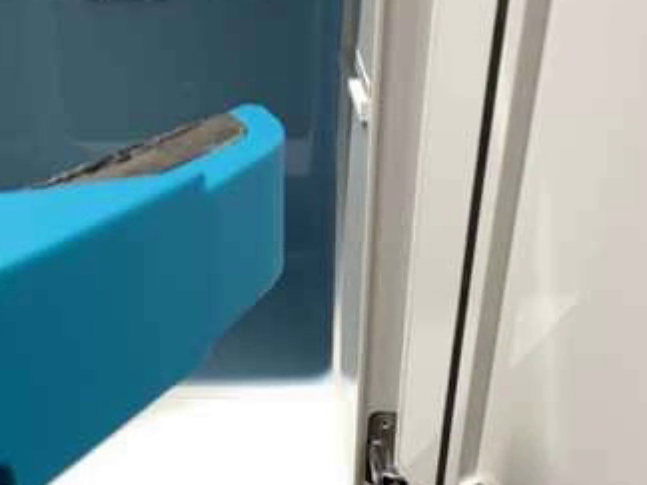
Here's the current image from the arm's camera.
[request] Straight-line distance, the point at (x=382, y=444) to the point at (x=436, y=296) (cm)?
[reply] 7.4 centimetres
[request] I need to know which is nearer the camera, the point at (x=382, y=444) or the point at (x=94, y=126).
[reply] the point at (x=382, y=444)
[request] please estimate depth for the point at (x=436, y=296)
I need it in cm.
[reply] 26.9 centimetres
[request] Say the depth of the point at (x=526, y=234). I need it in cm.
[reply] 23.3 centimetres
[request] Which is closer: the point at (x=400, y=152), the point at (x=570, y=174)?
[reply] the point at (x=570, y=174)
[request] Given 50 centimetres, is the point at (x=562, y=170) nearer the camera than that? Return a boolean.
[reply] true
[request] If you measured straight from the point at (x=570, y=174) to the point at (x=94, y=126) with a ruler, what would you get (cm)?
[reply] 32.4 centimetres
[request] what's the real distance the point at (x=400, y=152) to the point at (x=562, y=170)
I need it in cm.
[reply] 6.3 centimetres
